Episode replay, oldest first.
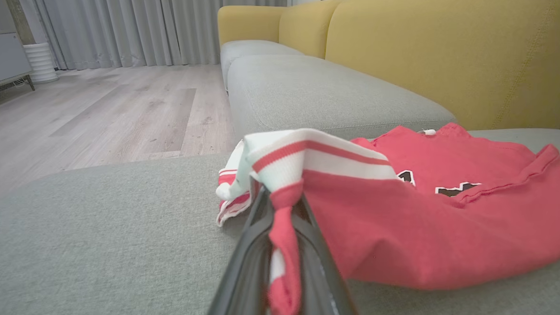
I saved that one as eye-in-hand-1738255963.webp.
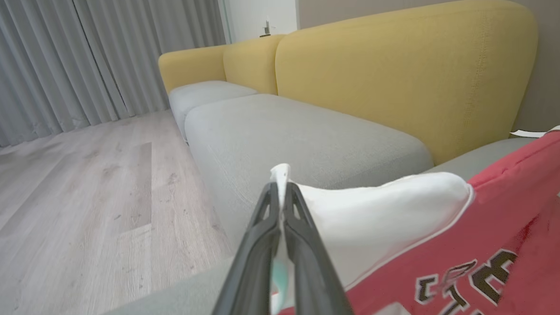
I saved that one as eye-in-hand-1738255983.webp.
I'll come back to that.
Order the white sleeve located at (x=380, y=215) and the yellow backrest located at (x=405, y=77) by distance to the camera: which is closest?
the white sleeve

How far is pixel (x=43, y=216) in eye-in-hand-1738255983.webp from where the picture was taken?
1.09 m

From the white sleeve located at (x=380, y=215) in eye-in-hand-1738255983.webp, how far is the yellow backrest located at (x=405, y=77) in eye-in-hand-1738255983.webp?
0.71 m

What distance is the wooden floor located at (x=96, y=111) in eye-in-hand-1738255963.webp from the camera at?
1.54 m

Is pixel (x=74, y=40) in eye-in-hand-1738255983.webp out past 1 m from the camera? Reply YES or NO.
YES

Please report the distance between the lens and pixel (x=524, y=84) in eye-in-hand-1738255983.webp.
0.63 m

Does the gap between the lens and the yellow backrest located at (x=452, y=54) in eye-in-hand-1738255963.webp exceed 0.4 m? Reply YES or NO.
YES

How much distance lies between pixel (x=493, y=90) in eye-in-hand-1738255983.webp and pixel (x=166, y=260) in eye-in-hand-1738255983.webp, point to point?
1.08 m

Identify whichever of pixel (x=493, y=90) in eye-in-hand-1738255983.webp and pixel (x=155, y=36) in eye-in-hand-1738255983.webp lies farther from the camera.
pixel (x=155, y=36) in eye-in-hand-1738255983.webp

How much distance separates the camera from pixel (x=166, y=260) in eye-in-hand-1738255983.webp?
0.77 m

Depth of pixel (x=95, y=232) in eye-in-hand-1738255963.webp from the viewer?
0.19 m

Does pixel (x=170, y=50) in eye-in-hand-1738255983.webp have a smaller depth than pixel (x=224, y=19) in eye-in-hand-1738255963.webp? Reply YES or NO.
NO

